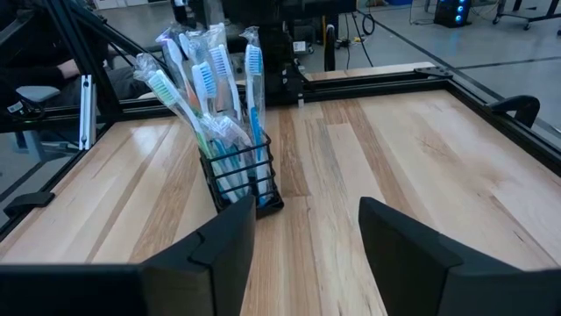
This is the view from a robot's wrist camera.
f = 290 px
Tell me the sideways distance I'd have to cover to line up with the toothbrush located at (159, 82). left by 11.8 cm
